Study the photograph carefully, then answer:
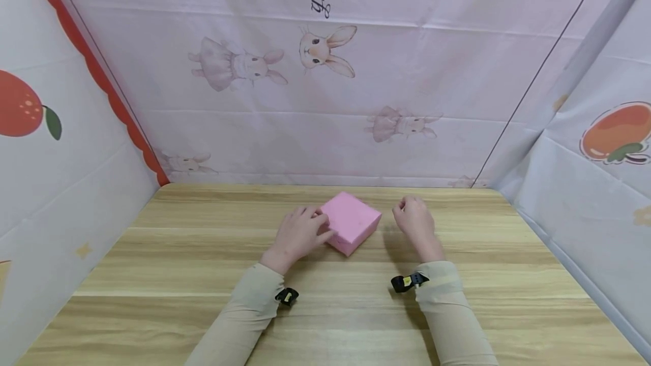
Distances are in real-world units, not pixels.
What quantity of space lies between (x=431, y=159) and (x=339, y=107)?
0.312 metres

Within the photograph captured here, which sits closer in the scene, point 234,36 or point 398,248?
point 234,36

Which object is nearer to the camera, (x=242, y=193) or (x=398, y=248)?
(x=398, y=248)

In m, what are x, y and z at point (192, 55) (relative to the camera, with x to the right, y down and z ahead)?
(-0.271, -0.280, 0.482)

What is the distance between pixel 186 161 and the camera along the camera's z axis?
66.4 cm

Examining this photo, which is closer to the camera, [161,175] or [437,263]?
[437,263]

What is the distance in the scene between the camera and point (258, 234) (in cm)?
58.1

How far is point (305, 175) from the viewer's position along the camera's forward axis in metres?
0.718

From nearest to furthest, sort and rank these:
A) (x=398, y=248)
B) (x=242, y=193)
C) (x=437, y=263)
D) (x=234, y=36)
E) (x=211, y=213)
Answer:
1. (x=437, y=263)
2. (x=234, y=36)
3. (x=398, y=248)
4. (x=211, y=213)
5. (x=242, y=193)

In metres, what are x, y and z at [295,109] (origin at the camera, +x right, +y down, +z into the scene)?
(-0.081, -0.195, 0.581)

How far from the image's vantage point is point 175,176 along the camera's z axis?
70.4 cm

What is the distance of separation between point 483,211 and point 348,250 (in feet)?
1.387

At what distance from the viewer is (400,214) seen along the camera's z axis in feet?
1.675

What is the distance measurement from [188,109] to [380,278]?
1.933 ft

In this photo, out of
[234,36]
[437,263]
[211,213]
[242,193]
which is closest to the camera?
[437,263]

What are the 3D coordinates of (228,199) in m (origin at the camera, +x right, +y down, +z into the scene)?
(-0.277, 0.047, 0.669)

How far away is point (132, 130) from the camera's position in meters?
0.597

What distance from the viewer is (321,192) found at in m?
0.724

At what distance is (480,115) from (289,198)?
54.9cm

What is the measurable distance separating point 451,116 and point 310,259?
51.2 cm

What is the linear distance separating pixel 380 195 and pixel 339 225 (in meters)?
0.230

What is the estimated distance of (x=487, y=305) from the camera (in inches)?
18.44

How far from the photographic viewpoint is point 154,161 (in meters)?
0.665
